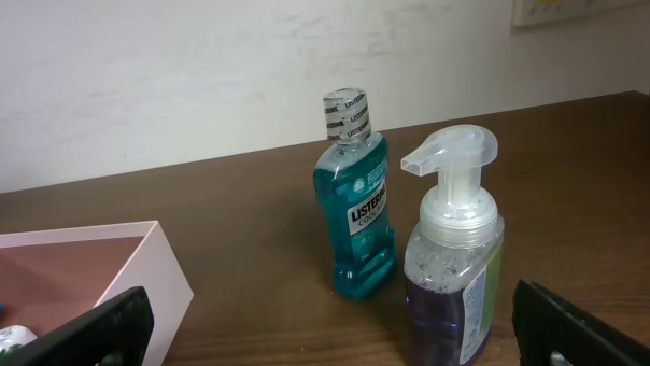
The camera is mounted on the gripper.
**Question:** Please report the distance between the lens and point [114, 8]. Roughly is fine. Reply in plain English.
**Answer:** The camera's distance to point [114, 8] comes out to 506 mm.

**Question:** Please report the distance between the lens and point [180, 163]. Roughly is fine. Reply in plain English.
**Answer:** The camera's distance to point [180, 163] comes out to 638 mm.

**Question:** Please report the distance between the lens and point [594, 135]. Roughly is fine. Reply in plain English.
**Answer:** The camera's distance to point [594, 135] comes out to 504 mm.

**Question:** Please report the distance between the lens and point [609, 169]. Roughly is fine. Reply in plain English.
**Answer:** The camera's distance to point [609, 169] comes out to 425 mm.

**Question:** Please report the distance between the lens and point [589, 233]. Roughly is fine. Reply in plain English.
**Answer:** The camera's distance to point [589, 233] comes out to 340 mm.

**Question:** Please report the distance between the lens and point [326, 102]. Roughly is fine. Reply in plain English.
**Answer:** The camera's distance to point [326, 102] comes out to 243 mm.

